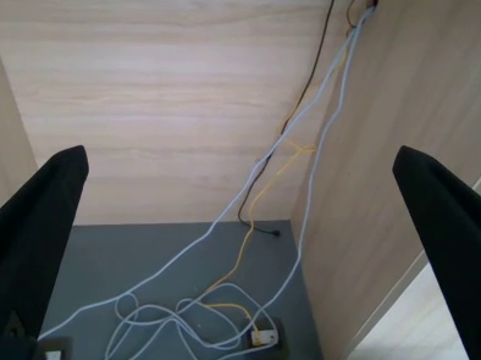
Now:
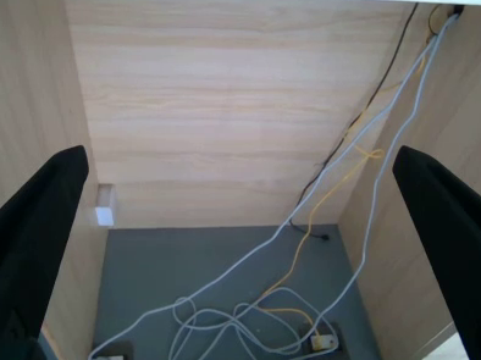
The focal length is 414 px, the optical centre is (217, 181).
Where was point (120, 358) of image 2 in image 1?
[57, 353]
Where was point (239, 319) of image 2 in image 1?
[180, 314]
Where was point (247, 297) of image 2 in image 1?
[191, 292]
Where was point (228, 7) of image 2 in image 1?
[145, 2]
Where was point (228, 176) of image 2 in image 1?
[172, 171]
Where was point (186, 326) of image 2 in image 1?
[126, 321]
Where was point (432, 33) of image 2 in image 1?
[351, 26]
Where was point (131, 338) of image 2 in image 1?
[68, 333]
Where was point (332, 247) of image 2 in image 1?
[282, 242]
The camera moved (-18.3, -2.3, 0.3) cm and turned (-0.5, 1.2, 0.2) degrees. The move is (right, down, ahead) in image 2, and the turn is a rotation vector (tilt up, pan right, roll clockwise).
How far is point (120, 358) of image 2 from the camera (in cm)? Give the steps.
Match in image 1: (57, 353)
Lens distortion: small
Without the rotation = (57, 353) rotated by (0.5, -1.2, -0.2) degrees = (48, 351)
Shift in x = 48 - 120 = -72 px
Pixels from centre = 48 - 217 = -169 px
Depth = (focal length * move right - pixels from centre * move ahead) / shift = (414 * (-18.3) - (-169) * 0.3) / (-72) = (-7576.2 - (-50.7)) / (-72) = -7525.5 / (-72) = 104.5 cm
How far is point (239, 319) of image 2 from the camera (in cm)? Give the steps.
Match in image 1: (180, 314)
Lens distortion: small
Without the rotation = (180, 314) rotated by (0.5, -1.2, -0.2) degrees = (172, 310)
Shift in x = 172 - 239 = -67 px
Pixels from centre = 172 - 217 = -45 px
Depth = (focal length * move right - pixels from centre * move ahead) / shift = (414 * (-18.3) - (-45) * 0.3) / (-67) = (-7576.2 - (-13.5)) / (-67) = -7562.7 / (-67) = 112.9 cm
